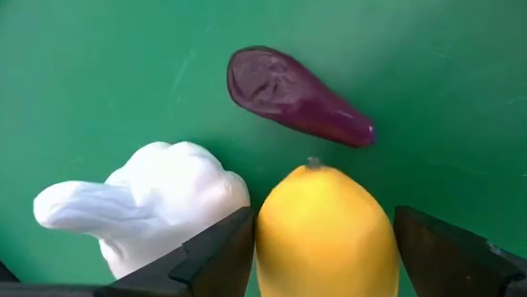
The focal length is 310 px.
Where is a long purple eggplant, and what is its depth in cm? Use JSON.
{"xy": [276, 89], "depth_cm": 10.3}
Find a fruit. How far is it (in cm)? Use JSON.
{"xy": [326, 241], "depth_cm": 9.1}
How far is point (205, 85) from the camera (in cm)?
13.1
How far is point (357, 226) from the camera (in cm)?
9.3
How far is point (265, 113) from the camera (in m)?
0.107
